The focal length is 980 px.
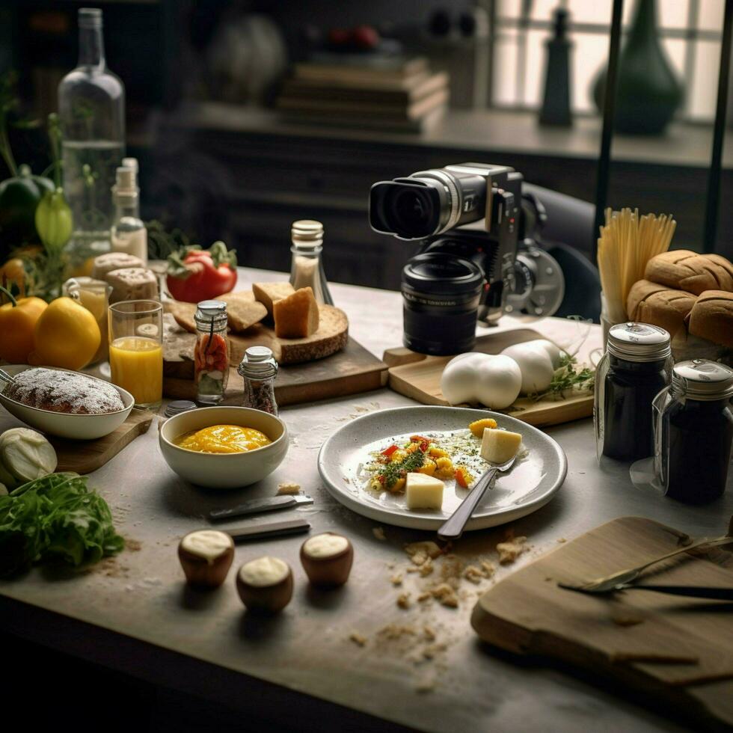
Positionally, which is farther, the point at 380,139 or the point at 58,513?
the point at 380,139

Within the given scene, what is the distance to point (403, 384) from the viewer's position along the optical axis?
149 centimetres

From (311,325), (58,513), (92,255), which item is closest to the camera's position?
(58,513)

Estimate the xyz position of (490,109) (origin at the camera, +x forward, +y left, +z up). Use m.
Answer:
(3.71, -0.47, 0.97)

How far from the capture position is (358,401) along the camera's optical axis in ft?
4.85

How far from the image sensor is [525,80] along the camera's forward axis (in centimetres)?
370

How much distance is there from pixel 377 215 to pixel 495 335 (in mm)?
307

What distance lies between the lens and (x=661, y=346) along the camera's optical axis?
47.1 inches

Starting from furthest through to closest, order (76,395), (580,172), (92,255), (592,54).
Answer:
1. (592,54)
2. (580,172)
3. (92,255)
4. (76,395)

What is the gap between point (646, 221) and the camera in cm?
138

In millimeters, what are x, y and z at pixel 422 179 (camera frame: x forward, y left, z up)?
(1488, -86, 283)

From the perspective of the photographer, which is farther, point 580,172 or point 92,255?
point 580,172

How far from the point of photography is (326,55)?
3.25m

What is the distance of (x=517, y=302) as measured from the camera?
1.71 m

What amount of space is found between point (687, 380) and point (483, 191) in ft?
1.91

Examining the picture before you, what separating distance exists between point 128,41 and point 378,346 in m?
2.14

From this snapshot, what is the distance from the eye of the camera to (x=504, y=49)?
368 centimetres

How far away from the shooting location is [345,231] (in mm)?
3293

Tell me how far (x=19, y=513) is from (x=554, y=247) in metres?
1.40

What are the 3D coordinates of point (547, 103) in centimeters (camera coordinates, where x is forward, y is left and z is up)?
(345, -63, 92)

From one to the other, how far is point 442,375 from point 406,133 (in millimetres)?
1932

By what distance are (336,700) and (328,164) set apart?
103 inches

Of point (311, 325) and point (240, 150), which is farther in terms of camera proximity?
point (240, 150)
